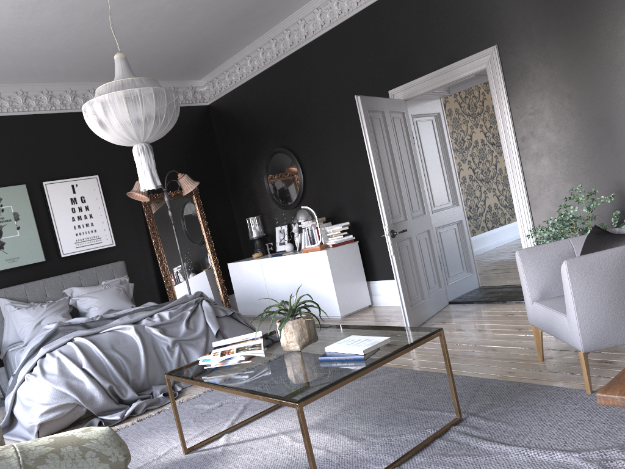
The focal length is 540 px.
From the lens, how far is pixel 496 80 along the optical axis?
520 cm

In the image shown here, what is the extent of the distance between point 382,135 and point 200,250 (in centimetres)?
420

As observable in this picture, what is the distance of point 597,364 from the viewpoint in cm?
352

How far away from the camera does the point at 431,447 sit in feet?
9.50

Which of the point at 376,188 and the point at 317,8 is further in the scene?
the point at 317,8

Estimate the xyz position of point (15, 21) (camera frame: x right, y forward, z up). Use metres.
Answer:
(-2.99, 5.45, 2.26)

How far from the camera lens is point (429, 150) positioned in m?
6.38

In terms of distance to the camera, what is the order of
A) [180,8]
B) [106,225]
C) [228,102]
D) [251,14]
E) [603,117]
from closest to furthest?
[603,117] < [180,8] < [251,14] < [106,225] < [228,102]

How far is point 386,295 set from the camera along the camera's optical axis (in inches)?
271

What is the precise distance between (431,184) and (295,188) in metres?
2.22

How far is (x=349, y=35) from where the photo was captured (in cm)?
648

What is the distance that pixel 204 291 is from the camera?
8590 millimetres

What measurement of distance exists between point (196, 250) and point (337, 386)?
640 cm

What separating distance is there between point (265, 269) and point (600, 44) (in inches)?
192

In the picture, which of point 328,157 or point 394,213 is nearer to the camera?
point 394,213

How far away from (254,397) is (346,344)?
60 cm

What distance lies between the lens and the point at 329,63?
6.83m

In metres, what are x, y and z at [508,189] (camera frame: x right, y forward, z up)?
(3.77, 10.44, 1.07)

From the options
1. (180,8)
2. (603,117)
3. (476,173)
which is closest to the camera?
(603,117)

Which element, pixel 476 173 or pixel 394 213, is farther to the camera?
pixel 476 173

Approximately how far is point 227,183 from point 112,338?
4.45m

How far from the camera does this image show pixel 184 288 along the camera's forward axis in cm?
838

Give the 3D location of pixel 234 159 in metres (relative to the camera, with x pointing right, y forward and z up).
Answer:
(-1.29, 8.90, 1.42)
